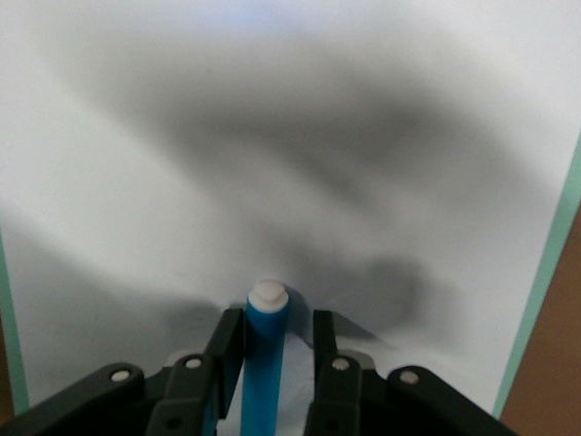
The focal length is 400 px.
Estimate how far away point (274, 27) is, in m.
0.13
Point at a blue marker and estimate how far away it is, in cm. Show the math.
Location: (266, 317)
Edge pixels: (246, 357), (281, 359)
Span in pixels = √((281 − 246)² + (359 − 357)²) = 35 px
Physical span ≈ 1.4 cm
Depth = focal length × physical span / span in pixels = 400 × 1.4 / 35 = 16.0 cm
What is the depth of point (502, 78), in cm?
12.8
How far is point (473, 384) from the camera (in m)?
0.17
